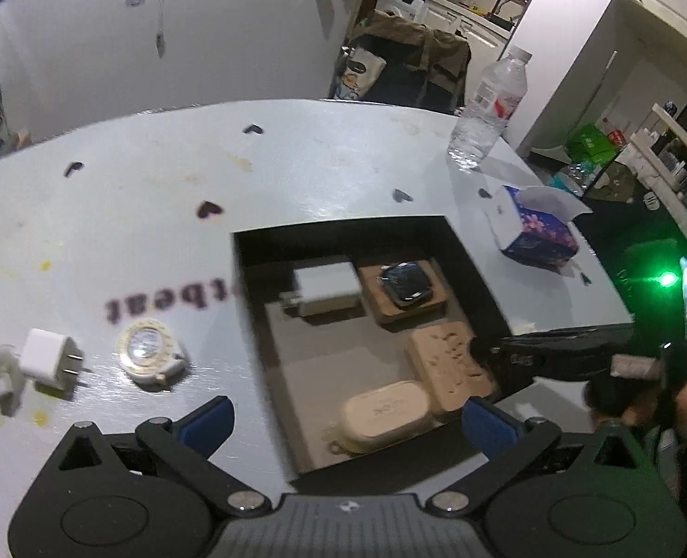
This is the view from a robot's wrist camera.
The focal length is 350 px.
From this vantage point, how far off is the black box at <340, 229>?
That's 0.286 m.
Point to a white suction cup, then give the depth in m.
I'd need a view that shows the white suction cup, and this one doesn't.
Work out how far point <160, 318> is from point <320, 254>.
approx 0.150 m
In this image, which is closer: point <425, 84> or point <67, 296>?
Point <67, 296> is closest.
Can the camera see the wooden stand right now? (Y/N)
Y
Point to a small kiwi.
No small kiwi in view, so I can't say.
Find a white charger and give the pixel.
<324, 284>
